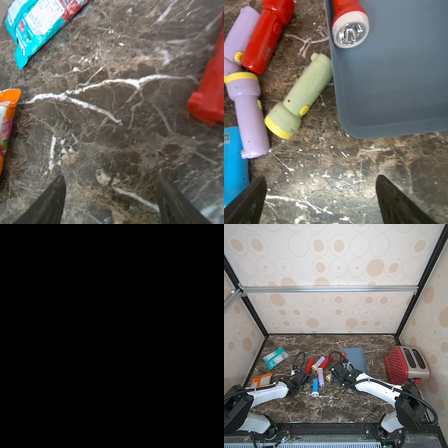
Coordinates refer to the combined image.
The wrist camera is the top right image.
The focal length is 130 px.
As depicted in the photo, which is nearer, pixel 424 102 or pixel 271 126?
pixel 271 126

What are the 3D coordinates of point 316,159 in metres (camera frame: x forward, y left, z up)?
(0.196, 0.032, -0.070)

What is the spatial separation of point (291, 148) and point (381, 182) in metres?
0.15

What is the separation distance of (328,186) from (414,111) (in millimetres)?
160

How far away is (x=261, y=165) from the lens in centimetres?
20.3

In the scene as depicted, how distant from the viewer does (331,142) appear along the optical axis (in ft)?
0.64

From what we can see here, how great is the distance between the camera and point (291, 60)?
0.21m

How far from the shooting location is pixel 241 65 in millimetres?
203

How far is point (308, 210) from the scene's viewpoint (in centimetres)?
19.3

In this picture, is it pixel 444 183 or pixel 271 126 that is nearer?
pixel 271 126

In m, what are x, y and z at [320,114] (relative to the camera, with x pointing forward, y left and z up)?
(0.199, 0.026, -0.003)

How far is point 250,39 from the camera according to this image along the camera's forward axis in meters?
0.18

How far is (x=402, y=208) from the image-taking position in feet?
0.23

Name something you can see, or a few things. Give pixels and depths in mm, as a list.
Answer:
- blue-grey storage box (413, 81): 189 mm
- pale green flashlight (301, 98): 166 mm

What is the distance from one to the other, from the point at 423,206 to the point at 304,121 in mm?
197

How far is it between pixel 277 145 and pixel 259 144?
0.105 feet

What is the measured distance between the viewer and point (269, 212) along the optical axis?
7.79 inches
